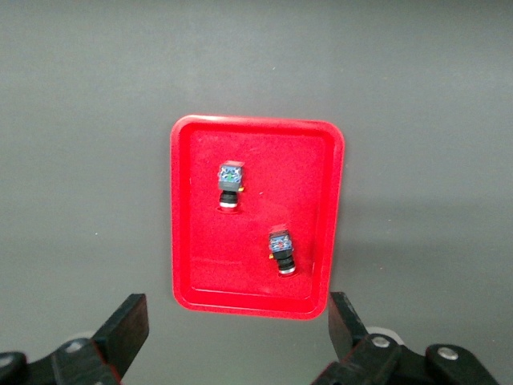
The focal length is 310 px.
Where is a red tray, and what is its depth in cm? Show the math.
Location: (225, 273)
Opposite edges: (245, 314), (258, 117)
Size in pixels = √((258 − 245)² + (314 − 117)²) = 197 px
True size ≈ 33.5 cm
Depth = focal length × true size ÷ size in pixels = 310 × 33.5 ÷ 197 = 52.7 cm
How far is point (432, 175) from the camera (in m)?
0.49
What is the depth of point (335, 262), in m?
0.53
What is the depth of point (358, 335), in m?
0.12
